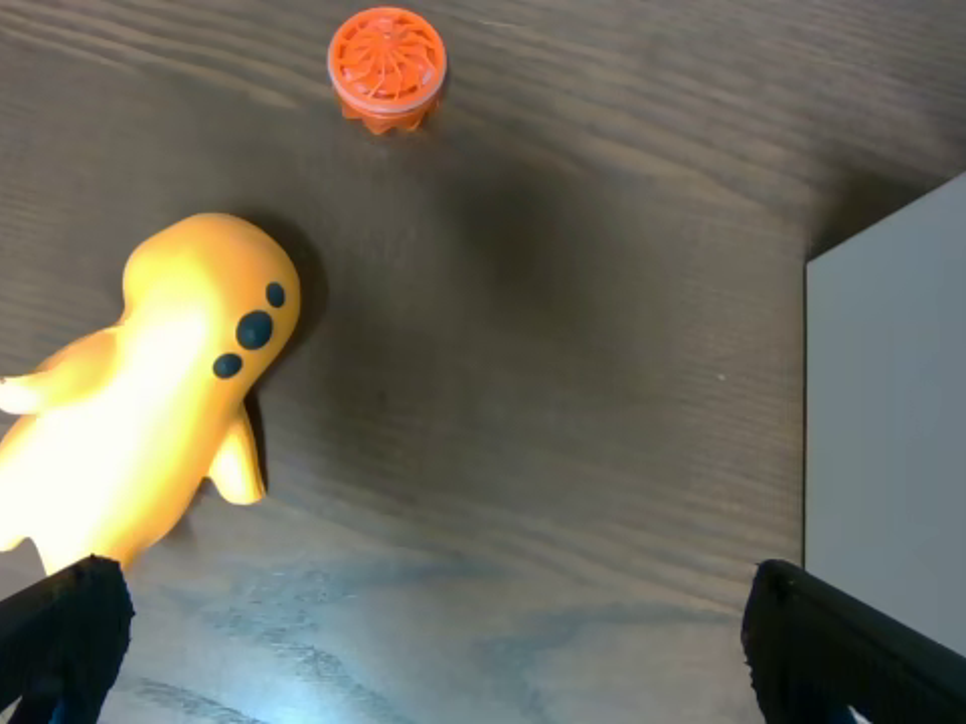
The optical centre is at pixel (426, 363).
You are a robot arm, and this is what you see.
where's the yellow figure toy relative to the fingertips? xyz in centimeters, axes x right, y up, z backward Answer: [-9.5, 1.2, -11.4]
